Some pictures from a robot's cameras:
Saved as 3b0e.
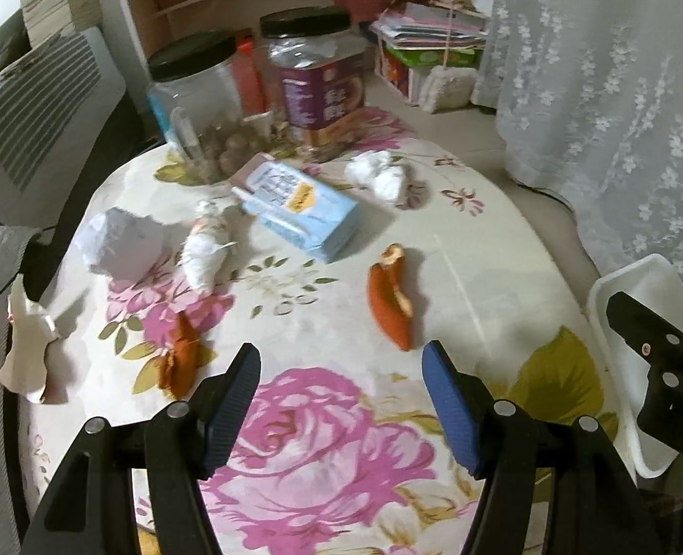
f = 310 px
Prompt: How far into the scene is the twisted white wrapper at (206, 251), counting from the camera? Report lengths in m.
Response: 0.241 metres

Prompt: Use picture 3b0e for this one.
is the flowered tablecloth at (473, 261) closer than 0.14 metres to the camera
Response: no

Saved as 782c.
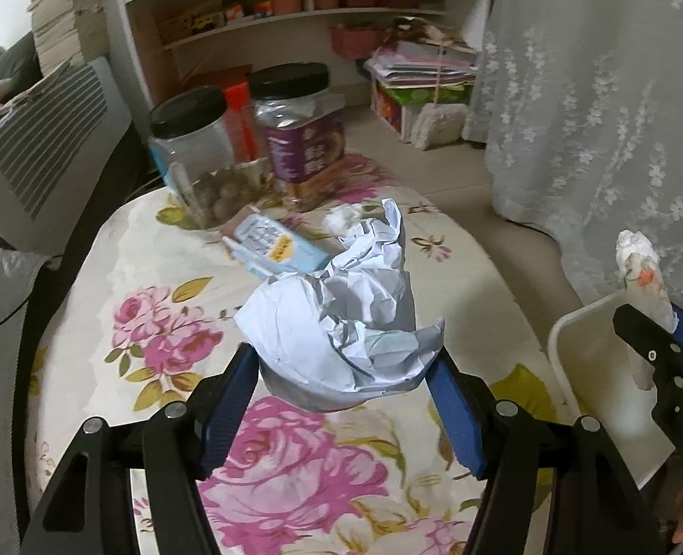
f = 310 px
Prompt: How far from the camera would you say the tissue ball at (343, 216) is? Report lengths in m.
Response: 0.320 metres

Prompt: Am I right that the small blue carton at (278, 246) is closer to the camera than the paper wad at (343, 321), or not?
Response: no

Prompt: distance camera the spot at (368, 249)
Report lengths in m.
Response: 0.123 metres

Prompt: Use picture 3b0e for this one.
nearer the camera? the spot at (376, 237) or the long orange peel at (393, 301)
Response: the long orange peel at (393, 301)

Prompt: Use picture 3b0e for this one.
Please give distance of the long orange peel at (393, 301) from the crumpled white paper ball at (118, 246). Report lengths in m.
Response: 0.240 metres

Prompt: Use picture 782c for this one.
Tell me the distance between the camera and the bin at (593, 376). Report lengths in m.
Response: 0.379 metres

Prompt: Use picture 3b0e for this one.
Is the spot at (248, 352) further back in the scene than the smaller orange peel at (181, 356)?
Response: no

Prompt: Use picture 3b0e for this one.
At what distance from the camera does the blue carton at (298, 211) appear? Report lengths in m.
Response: 0.259 metres

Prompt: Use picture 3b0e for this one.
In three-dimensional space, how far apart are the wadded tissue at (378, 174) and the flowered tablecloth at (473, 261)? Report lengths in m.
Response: 0.118 metres

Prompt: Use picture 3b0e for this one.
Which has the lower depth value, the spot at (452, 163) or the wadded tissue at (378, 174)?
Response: the wadded tissue at (378, 174)

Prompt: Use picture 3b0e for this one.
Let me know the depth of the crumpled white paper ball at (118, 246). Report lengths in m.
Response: 0.220 metres

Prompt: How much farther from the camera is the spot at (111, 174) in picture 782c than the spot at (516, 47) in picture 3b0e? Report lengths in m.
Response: 0.172 metres

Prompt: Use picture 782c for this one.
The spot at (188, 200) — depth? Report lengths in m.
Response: 0.339 metres

